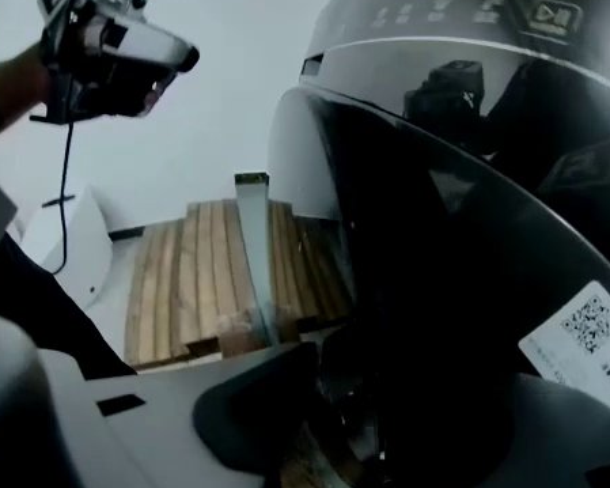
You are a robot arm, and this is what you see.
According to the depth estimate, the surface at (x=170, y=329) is seventy-seven centimetres from the camera.
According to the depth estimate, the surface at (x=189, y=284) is ninety-three centimetres from the camera.
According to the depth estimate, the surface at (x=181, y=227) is one hundred thirty-three centimetres from the camera.
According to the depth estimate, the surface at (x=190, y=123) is one hundred fourteen centimetres from the camera.
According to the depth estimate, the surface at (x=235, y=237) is one hundred eighteen centimetres from the camera.
